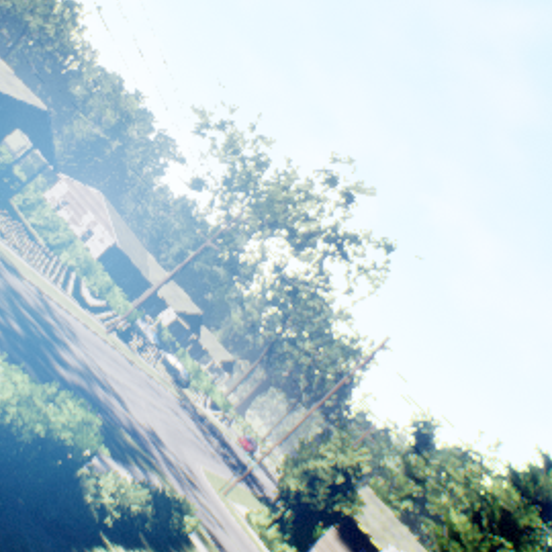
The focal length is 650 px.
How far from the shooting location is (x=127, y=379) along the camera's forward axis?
36.1m

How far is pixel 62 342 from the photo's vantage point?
26219 mm

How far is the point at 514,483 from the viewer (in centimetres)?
6067

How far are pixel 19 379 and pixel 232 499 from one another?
29809 mm

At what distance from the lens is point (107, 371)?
31.6m

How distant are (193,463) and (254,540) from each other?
14.5ft

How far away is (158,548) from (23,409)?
33.4ft

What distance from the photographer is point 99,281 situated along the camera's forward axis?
4873 centimetres

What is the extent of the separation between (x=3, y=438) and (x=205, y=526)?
18.3m

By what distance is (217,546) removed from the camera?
82.6ft

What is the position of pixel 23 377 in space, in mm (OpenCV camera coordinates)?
(-3948, 1569, 9996)

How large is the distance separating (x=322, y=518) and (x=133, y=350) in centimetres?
1910

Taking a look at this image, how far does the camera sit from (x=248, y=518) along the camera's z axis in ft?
121

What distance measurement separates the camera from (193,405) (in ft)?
206

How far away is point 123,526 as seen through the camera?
51.2 feet

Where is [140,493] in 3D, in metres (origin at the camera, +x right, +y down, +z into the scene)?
(-3.22, 4.84, 15.58)

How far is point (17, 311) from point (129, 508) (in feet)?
32.4

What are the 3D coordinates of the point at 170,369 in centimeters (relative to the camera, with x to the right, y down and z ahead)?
(-1062, 872, 6511)
